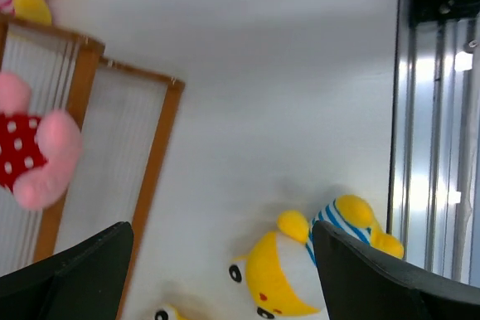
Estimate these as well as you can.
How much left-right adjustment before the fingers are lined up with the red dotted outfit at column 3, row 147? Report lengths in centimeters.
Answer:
20 cm left to line up with the red dotted outfit at column 3, row 147.
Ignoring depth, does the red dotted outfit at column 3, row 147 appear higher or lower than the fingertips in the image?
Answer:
The red dotted outfit at column 3, row 147 is higher in the image.
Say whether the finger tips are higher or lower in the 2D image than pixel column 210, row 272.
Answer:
The finger tips are higher in the 2D image.
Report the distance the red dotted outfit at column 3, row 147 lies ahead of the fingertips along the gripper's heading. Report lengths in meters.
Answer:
0.13 m or so.
